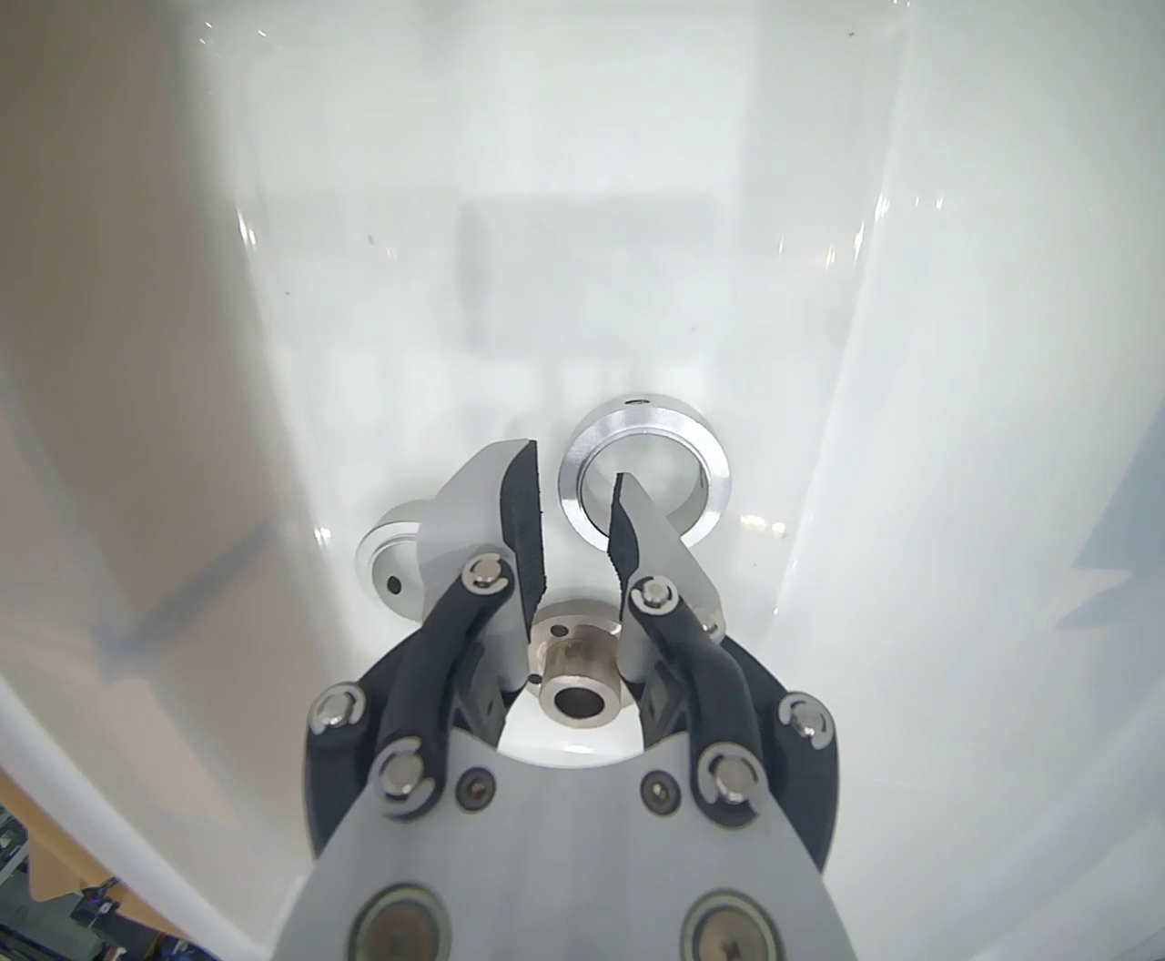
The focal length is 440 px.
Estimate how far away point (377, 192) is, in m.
0.111
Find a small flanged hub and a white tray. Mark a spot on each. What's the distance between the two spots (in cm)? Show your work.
Small flanged hub: pixel (575, 684), depth ≈ 15.1 cm
White tray: pixel (584, 271), depth ≈ 11.4 cm
Difference in the image plane ≈ 12.6 cm
Depth difference = 15.1 − 11.4 = 3.7 cm
Total distance = √(difference in the image plane² + depth difference²) = √(12.6² + 3.7²) = 13.1 cm
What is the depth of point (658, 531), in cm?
10.0
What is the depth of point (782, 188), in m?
0.101
